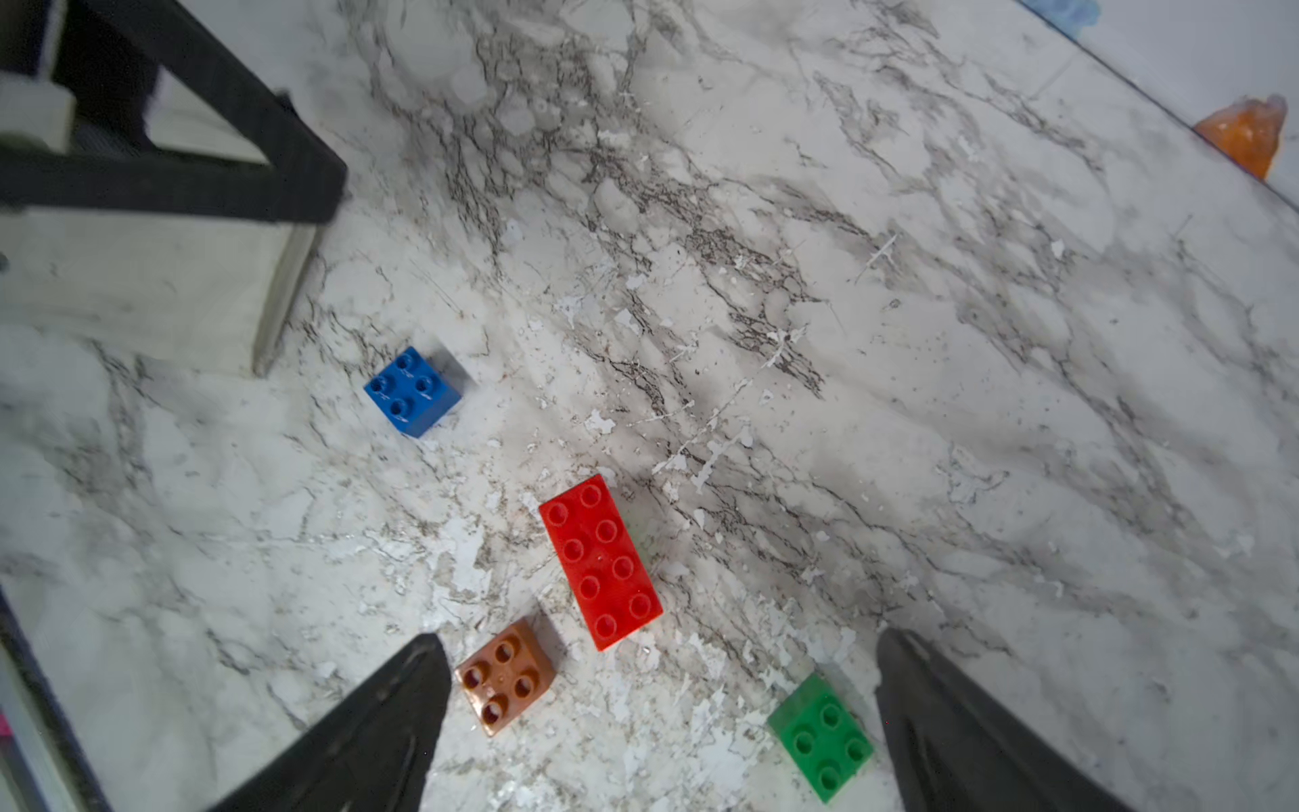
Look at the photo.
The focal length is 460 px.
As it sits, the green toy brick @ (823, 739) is 0.02 meters tall.
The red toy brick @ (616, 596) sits 0.19 meters from the camera.
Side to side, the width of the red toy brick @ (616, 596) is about 0.03 meters.
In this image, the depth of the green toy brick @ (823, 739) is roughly 0.20 meters.
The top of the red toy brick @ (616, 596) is 0.04 meters above the table.
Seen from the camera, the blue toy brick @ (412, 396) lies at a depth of 0.23 meters.
